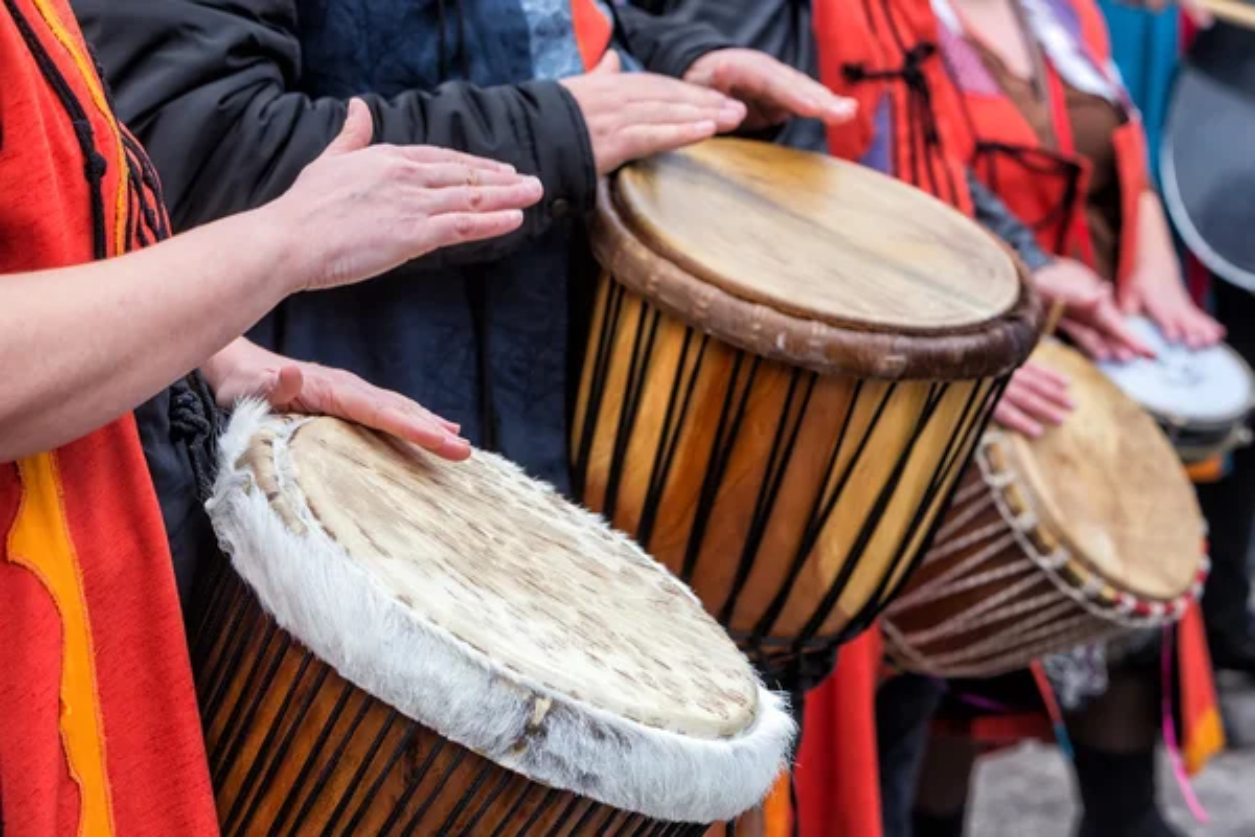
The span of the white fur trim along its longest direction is 35 centimetres.
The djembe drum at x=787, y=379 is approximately 31 centimetres in width.
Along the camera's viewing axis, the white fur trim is 145 centimetres out.
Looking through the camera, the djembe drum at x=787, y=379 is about 189 centimetres away.
